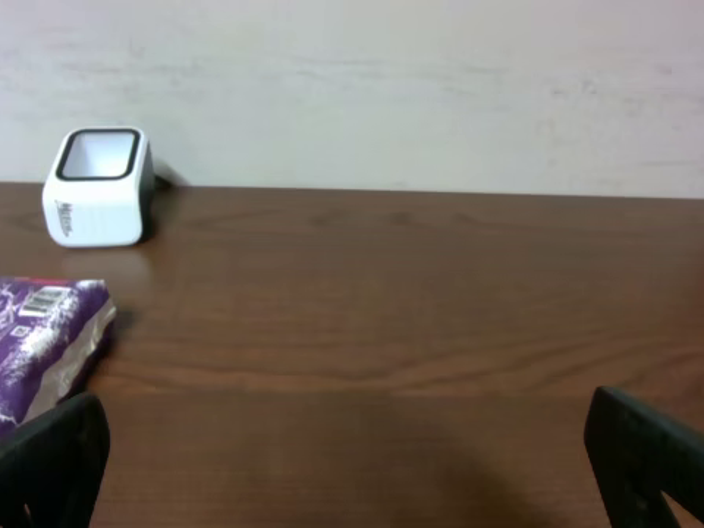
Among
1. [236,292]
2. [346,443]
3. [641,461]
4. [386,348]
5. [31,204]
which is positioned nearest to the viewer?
[641,461]

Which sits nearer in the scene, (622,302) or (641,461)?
(641,461)

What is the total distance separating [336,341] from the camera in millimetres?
363

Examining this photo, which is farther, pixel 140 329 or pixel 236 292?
pixel 236 292

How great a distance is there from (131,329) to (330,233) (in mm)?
224

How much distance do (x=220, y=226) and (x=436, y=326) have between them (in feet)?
0.860

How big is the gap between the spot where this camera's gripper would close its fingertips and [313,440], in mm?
204

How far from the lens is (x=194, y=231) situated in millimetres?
504

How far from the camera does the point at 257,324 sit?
0.376 metres

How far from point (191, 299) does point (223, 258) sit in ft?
0.226

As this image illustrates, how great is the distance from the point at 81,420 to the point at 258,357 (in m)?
0.266

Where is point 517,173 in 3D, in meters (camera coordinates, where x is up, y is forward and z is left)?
(0.116, 0.614, -0.211)

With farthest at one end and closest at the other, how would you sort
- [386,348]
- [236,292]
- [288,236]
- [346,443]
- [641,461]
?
1. [288,236]
2. [236,292]
3. [386,348]
4. [346,443]
5. [641,461]

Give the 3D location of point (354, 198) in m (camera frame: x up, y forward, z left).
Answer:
(0.081, 0.592, -0.002)

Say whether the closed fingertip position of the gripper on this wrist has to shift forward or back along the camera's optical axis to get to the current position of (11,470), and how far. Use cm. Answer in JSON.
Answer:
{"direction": "back", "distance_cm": 2.8}

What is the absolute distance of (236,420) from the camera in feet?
0.966

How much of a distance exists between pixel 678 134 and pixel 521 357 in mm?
434

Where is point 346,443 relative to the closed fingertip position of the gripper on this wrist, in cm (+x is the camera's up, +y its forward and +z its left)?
(-7.3, 19.0, 0.0)

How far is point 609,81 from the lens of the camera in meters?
0.560

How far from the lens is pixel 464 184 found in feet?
2.029

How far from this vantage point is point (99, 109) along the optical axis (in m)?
0.549

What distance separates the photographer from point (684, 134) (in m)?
0.596

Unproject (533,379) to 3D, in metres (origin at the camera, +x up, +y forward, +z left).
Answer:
(-0.081, 0.337, -0.127)

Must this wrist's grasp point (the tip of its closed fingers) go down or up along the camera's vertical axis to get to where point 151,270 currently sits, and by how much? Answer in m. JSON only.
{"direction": "up", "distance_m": 0.028}

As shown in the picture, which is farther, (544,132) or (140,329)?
(544,132)

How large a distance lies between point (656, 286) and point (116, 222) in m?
0.515

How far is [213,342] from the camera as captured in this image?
0.355m
